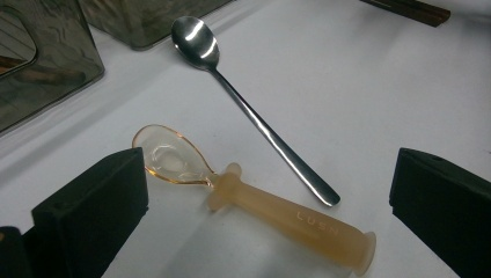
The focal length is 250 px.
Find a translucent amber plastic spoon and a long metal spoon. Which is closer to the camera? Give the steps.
Translucent amber plastic spoon: pixel (176, 163), depth ≈ 14.5 cm
Long metal spoon: pixel (193, 37), depth ≈ 19.7 cm
Comparison: 14.5 < 19.7
Answer: translucent amber plastic spoon
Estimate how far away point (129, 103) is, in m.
0.170
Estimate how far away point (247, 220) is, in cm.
12.9
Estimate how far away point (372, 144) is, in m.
0.170
